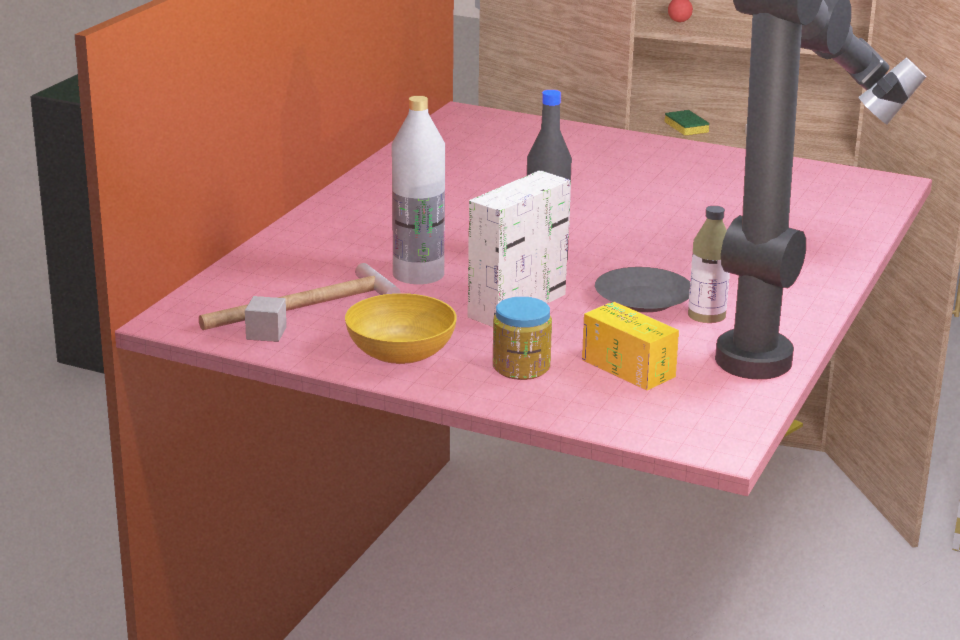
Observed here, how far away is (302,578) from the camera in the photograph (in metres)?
3.577

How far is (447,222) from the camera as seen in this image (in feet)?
10.466

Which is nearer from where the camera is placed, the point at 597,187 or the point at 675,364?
the point at 675,364

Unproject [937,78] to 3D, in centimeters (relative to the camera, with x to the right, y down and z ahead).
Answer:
(92.7, -48.9, 356.6)

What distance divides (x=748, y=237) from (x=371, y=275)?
66.4 centimetres

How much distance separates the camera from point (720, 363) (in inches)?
105.55

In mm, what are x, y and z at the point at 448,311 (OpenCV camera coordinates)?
(-49, -13, 2731)

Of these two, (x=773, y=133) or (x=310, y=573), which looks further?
(x=310, y=573)

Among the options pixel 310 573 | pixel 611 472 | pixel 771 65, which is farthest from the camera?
pixel 611 472

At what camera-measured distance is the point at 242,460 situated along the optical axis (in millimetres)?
3244

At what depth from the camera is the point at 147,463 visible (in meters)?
2.939

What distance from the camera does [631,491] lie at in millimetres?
4085

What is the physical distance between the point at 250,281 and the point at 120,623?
1.003m

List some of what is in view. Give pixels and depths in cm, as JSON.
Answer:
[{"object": "box", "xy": [630, 345], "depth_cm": 261.6}]

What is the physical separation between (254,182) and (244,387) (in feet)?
1.252

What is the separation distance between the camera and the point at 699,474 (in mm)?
2427

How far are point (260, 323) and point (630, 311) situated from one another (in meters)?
0.573

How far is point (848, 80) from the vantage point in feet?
13.217
